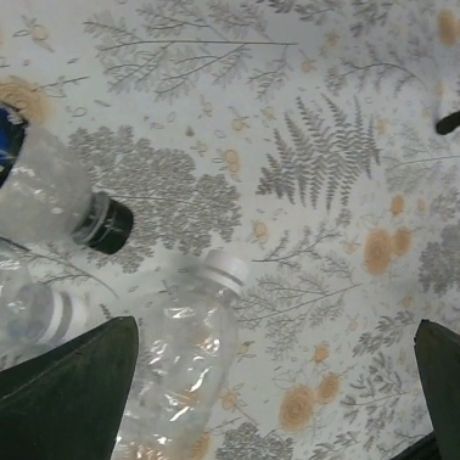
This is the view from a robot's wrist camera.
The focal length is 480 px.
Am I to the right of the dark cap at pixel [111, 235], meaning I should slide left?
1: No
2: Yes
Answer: 2: Yes
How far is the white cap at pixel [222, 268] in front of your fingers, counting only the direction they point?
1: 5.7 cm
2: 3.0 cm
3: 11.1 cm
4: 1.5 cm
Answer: 3: 11.1 cm
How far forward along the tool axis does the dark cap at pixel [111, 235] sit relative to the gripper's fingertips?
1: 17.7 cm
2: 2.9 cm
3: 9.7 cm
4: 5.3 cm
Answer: 3: 9.7 cm
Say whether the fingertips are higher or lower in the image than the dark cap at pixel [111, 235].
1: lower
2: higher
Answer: 1: lower
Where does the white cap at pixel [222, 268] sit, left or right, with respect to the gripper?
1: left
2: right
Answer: 1: left
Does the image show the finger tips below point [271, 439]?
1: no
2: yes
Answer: 1: no
